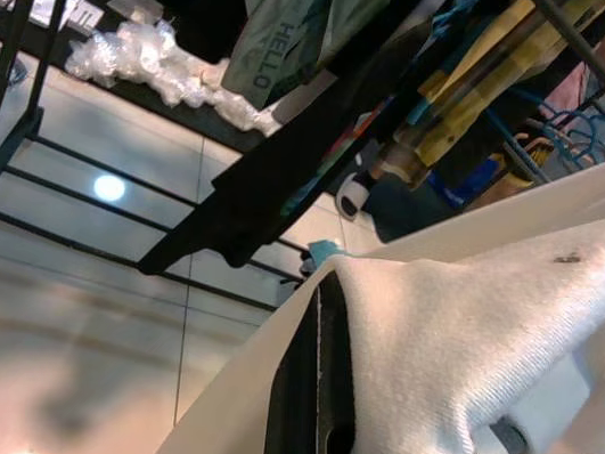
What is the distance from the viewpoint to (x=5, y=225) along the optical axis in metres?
0.890

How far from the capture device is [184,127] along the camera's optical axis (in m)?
1.327

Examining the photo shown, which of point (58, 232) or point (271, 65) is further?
point (58, 232)

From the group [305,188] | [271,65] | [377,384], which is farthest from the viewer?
[305,188]

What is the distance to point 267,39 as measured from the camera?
542 mm

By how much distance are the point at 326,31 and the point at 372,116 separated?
0.160 m

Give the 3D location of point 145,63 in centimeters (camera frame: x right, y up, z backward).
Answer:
(-43.1, 45.1, -128.1)

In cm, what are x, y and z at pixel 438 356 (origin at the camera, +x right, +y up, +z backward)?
(2.0, -1.9, -6.7)

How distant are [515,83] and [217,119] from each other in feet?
2.959

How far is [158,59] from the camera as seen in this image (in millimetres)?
1315

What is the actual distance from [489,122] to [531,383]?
0.807 meters

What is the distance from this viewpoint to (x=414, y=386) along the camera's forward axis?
65 millimetres

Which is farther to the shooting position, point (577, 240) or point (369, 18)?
point (369, 18)

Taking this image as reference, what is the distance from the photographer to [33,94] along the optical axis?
2.878 feet

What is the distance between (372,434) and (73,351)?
2.970 ft

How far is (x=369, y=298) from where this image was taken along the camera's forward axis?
0.084 m

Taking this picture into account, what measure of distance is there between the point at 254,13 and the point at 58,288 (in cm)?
65.3

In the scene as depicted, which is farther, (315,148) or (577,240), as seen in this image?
(315,148)

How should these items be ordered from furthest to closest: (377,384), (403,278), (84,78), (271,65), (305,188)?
1. (84,78)
2. (305,188)
3. (271,65)
4. (403,278)
5. (377,384)

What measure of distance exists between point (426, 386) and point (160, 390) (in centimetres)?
91.8

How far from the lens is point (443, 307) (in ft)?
0.250

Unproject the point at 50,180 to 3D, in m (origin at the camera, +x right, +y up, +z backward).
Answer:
(-0.507, 0.094, -0.948)

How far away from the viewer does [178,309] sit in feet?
3.299
